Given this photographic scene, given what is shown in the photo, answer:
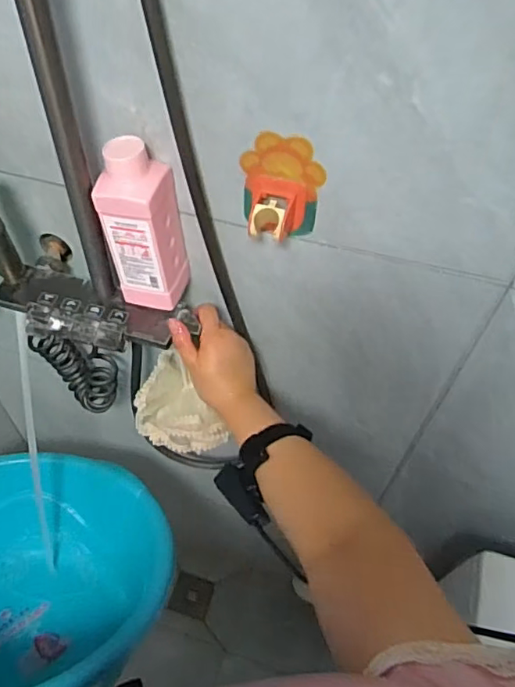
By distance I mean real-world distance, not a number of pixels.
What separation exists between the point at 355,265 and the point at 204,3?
0.907 ft

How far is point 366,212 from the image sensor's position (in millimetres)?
535

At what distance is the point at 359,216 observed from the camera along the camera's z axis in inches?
21.30

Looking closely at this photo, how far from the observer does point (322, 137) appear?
490 millimetres

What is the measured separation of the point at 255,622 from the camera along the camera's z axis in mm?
1391

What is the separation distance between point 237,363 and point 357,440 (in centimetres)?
31.5

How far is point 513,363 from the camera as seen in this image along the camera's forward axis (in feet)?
2.073

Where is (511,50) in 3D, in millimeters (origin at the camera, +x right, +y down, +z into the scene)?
(171, -198, 398)

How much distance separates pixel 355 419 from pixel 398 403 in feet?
0.275

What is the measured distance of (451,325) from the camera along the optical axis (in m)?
0.606

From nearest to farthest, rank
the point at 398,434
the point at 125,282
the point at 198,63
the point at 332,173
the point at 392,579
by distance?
1. the point at 392,579
2. the point at 198,63
3. the point at 332,173
4. the point at 125,282
5. the point at 398,434

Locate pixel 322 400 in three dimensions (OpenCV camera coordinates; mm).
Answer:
(92, 83, 802)

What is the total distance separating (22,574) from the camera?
2.919ft

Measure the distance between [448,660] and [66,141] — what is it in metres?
0.483

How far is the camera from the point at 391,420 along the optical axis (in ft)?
2.571

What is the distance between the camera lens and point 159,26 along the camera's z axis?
1.427 feet

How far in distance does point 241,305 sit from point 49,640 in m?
0.586

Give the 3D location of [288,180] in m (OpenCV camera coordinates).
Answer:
(0.028, -0.151, 0.524)

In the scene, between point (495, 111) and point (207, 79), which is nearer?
point (495, 111)

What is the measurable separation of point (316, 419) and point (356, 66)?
0.519 meters

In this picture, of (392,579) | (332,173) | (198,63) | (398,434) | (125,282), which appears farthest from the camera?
(398,434)

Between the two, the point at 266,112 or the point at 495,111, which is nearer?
the point at 495,111
